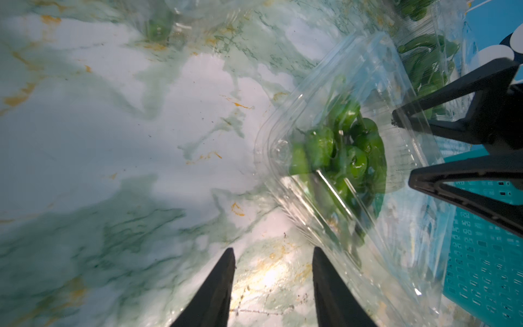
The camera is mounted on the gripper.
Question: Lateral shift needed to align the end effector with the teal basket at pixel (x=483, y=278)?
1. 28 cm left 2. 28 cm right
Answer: 2. 28 cm right

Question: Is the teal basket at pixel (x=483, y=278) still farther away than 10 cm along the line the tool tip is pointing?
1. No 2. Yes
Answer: 1. No

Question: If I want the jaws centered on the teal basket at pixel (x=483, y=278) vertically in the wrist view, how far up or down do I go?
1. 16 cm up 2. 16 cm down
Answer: 2. 16 cm down

